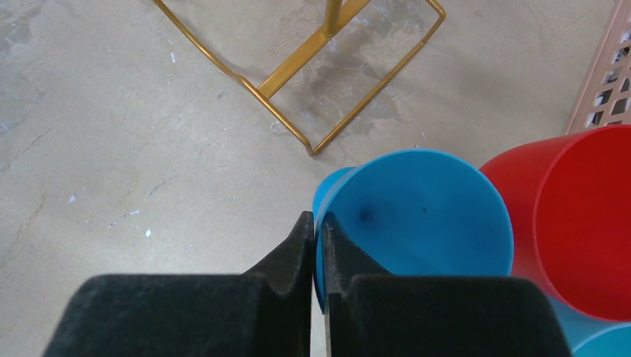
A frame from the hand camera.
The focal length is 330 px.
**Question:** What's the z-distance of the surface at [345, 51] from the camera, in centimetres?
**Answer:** 29.5 centimetres.

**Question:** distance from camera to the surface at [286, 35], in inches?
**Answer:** 11.5 inches.

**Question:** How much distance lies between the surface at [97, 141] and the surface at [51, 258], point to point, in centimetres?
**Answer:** 10.9 centimetres.

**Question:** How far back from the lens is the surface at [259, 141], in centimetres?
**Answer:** 29.0 centimetres.

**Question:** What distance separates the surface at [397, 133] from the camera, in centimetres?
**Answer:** 29.6 centimetres.

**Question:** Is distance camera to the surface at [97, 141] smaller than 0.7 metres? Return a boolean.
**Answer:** True

